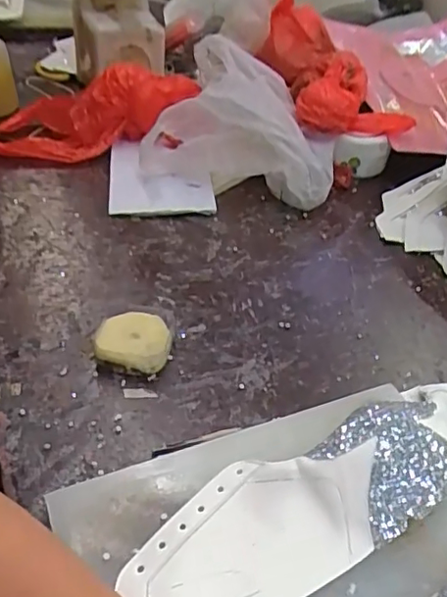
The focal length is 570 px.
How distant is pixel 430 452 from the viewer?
0.37m

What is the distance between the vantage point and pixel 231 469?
377 millimetres

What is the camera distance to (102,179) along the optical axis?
0.75 m

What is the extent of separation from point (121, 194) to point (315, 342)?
304 mm

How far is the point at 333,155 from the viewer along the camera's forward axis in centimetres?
76.3

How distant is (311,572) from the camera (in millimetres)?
325

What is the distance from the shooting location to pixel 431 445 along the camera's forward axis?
0.37 m

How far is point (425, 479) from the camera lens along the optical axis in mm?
356

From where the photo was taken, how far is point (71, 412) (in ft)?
1.52

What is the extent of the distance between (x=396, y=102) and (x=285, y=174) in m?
0.27

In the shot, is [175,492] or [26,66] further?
[26,66]

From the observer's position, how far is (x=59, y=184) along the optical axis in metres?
0.74

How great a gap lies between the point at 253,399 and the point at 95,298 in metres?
0.19

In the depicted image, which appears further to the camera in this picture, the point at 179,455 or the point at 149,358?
the point at 149,358

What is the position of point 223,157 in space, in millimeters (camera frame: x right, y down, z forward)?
(0, -175, 722)

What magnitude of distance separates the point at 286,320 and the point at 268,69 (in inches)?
16.89

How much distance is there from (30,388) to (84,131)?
0.45 metres

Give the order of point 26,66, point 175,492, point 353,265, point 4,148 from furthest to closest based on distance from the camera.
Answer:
point 26,66 > point 4,148 > point 353,265 > point 175,492

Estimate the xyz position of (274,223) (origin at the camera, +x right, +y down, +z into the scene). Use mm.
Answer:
(63, -92, 705)

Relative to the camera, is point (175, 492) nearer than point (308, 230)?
Yes

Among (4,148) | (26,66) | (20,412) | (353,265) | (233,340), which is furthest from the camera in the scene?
(26,66)

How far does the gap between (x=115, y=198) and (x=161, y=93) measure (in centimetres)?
20.7

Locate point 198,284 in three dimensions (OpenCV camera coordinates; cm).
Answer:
(-2.6, -1.4, 60.0)
